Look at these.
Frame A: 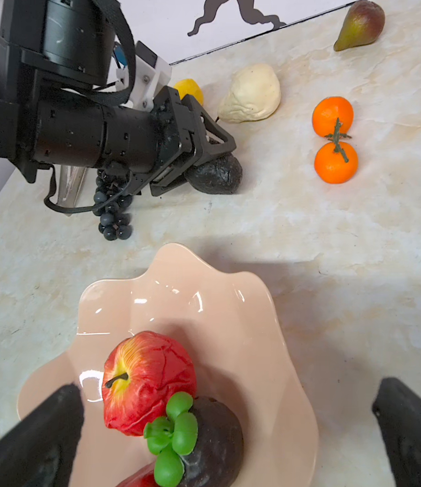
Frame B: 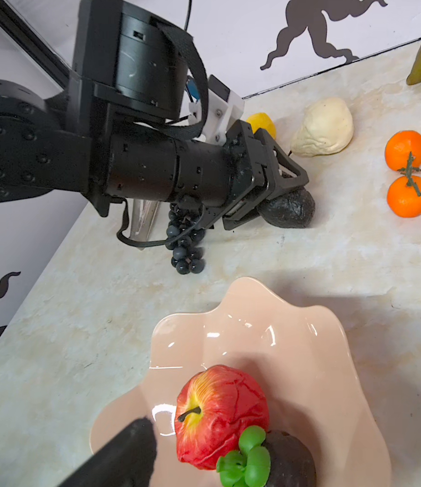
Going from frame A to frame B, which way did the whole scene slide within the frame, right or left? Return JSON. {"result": "right"}
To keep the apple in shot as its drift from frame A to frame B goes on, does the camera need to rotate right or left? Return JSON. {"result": "right"}
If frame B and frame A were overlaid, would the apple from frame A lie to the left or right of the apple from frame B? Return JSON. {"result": "left"}
